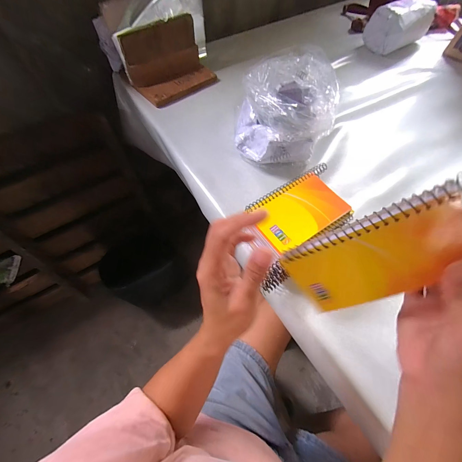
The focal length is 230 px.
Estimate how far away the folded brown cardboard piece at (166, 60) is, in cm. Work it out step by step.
Edge pixels: (149, 23), (181, 99)
True size ≈ 22.0 cm
Size in the image = √((181 - 149)² + (99 - 23)²) = 82 px
Depth = focal length · true size / size in the image = 230 · 22.0 / 82 = 61.7 cm
